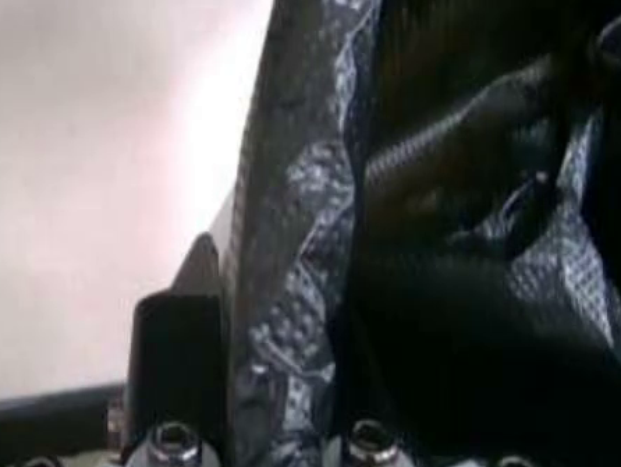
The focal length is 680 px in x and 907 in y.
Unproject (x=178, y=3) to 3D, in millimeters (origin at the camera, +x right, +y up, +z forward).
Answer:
(-72, 93, 362)

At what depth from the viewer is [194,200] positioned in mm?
448

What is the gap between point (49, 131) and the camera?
361 mm

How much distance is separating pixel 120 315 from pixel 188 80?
153 millimetres

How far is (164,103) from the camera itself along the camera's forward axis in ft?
1.29

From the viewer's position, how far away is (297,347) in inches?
4.12

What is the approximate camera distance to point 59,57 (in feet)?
1.12

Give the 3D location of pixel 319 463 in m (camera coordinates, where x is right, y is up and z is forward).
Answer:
(0.001, -0.026, 0.102)

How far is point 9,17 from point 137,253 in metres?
0.16

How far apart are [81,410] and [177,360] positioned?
1.367 ft

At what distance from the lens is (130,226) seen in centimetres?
43.1

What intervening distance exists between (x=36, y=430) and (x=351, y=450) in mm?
441

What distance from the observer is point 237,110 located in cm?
42.7

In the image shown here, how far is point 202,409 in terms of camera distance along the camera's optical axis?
112 mm
